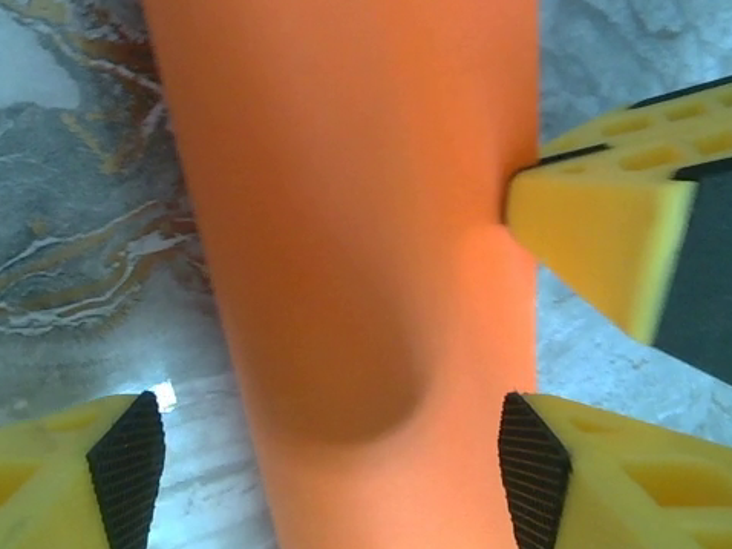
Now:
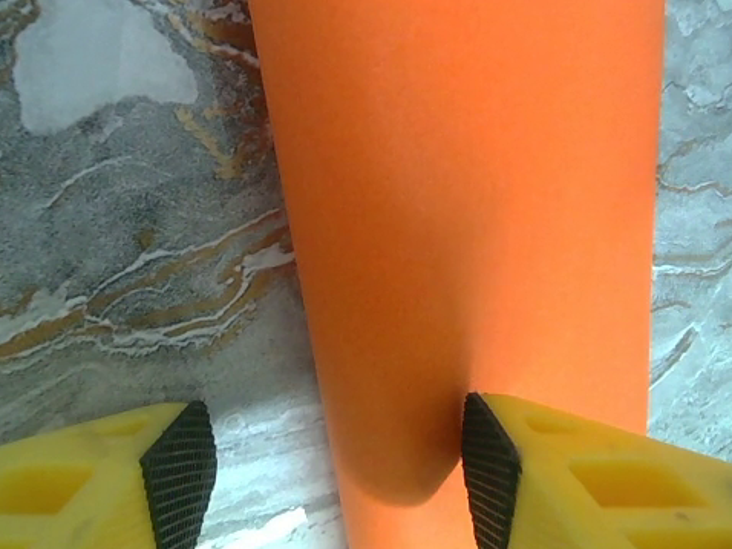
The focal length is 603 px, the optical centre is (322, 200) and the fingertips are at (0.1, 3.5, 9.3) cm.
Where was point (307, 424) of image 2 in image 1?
[196, 397]
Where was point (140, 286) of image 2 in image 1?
[33, 270]
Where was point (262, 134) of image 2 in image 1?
[138, 135]
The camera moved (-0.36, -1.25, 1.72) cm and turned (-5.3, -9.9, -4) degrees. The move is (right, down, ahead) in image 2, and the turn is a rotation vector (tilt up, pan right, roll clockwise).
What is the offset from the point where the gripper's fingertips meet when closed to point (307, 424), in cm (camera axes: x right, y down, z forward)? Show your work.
Match in image 1: (196, 397)
Lens distortion: small
With the camera's turn undone = (196, 397) rotated by (5.3, 9.9, 4) degrees = (293, 328)
Shift in y = 328 - 424 = -96 px
Pixels from centre = 328 - 200 = 128 px
Depth = (focal length · move down - pixels from centre · move ahead) / shift = (603 · (-1.25) - 128 · 1.72) / (-96) = (-753.75 - 220.16) / (-96) = -973.91 / (-96) = 10.1 cm
Right of the camera = (x - centre x) · depth / focal length = (307 - 322) · 10.1 / 603 = -0.3 cm
Down from the camera = (y - centre y) · depth / focal length = (424 - 200) · 10.1 / 603 = 3.8 cm
From the fingertips = (right, down, depth) - fingertips = (-0.3, 3.8, 10.1) - (0.1, 3.5, 9.3) = (-0.4, 0.3, 0.8) cm
Is that point where the fingertips would close? maybe
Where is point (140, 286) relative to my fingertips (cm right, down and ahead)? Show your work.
Match in image 1: (33, 270)
Lens distortion: small
With the camera's turn undone = (33, 270) rotated by (5.3, 9.9, 4) degrees = (152, 196)
Shift in y = 196 - 286 = -90 px
Pixels from centre = 196 - 200 = -4 px
Depth = (focal length · move down - pixels from centre · move ahead) / shift = (603 · (-1.25) - (-4) · 1.72) / (-90) = (-753.75 - (-6.88)) / (-90) = -746.87 / (-90) = 8.3 cm
Right of the camera = (x - centre x) · depth / focal length = (140 - 322) · 8.3 / 603 = -2.5 cm
Down from the camera = (y - centre y) · depth / focal length = (286 - 200) · 8.3 / 603 = 1.2 cm
From the fingertips = (right, down, depth) - fingertips = (-2.5, 1.2, 8.3) - (0.1, 3.5, 9.3) = (-2.6, -2.3, -1.0) cm
Is that point where the fingertips would close? no
